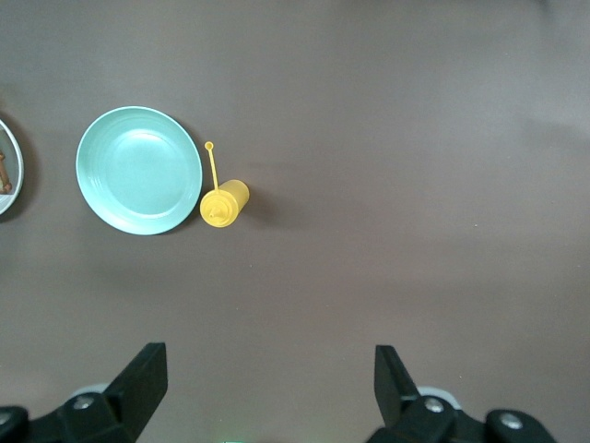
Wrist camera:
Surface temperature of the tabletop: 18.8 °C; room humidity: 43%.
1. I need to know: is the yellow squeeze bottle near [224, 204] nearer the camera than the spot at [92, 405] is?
Nope
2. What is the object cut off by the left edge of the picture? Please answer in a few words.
A white round dish holding something brown
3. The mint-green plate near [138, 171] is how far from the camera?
57.3 centimetres
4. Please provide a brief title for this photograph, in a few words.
Tableware on a Grey Surface
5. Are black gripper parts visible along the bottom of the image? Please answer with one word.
Yes
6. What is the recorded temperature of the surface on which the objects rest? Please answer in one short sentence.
The recorded surface temperature is 18.8 °C.
